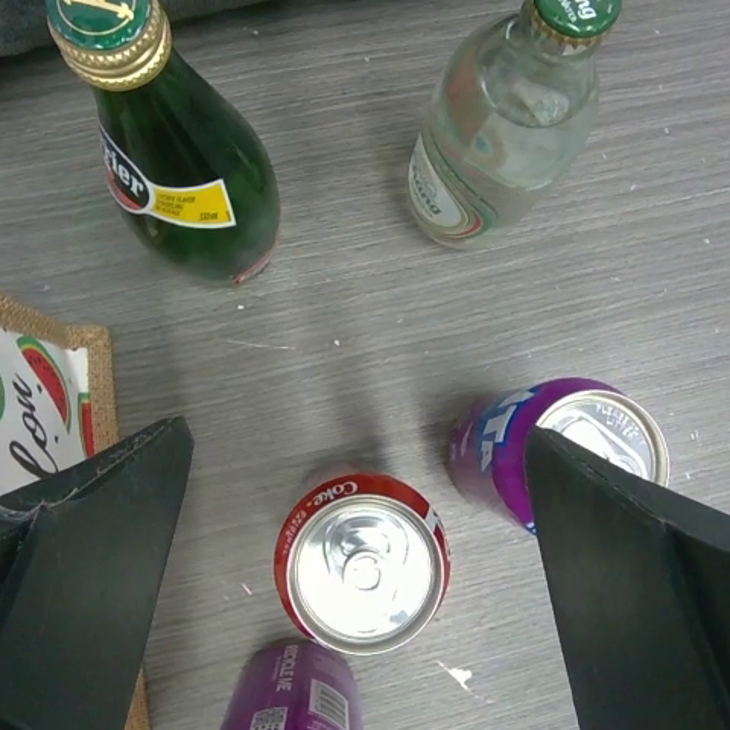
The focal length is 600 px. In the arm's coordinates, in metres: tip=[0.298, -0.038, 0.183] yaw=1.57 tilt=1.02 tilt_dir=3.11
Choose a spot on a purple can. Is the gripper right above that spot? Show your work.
Purple can: pixel (298, 685)
Where the gripper would land: (343, 442)
Offset right in the picture ≈ -0.019 m
Offset up in the picture ≈ -0.105 m
Picture right, in the arm's axes = (cos(yaw), sin(yaw)) = (cos(1.57), sin(1.57)) = (0.001, 1.000)
Picture up, in the arm's axes = (-sin(yaw), cos(yaw)) = (-1.000, 0.001)
Move = offset right * picture right + offset up * picture up = -0.019 * (0.001, 1.000) + (-0.105) * (-1.000, 0.001) = (0.105, -0.019) m
Goal = tip + move = (0.298, -0.038) + (0.105, -0.019) = (0.403, -0.057) m
Distance to move = sqrt(0.105^2 + (-0.019)^2) = 0.107 m
Lined up (within 0.02 m)? 0.107 >= 0.02, so no
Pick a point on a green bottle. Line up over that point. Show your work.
Green bottle: pixel (187, 166)
Where the gripper would land: (343, 442)
Offset right in the picture ≈ -0.055 m
Offset up in the picture ≈ 0.089 m
Picture right, in the arm's axes = (cos(yaw), sin(yaw)) = (cos(1.57), sin(1.57)) = (0.001, 1.000)
Picture up, in the arm's axes = (-sin(yaw), cos(yaw)) = (-1.000, 0.001)
Move = offset right * picture right + offset up * picture up = -0.055 * (0.001, 1.000) + 0.089 * (-1.000, 0.001) = (-0.089, -0.055) m
Goal = tip + move = (0.298, -0.038) + (-0.089, -0.055) = (0.209, -0.093) m
Distance to move = sqrt((-0.089)^2 + (-0.055)^2) = 0.105 m
Lined up already (within 0.02 m)? 0.105 >= 0.02, so no
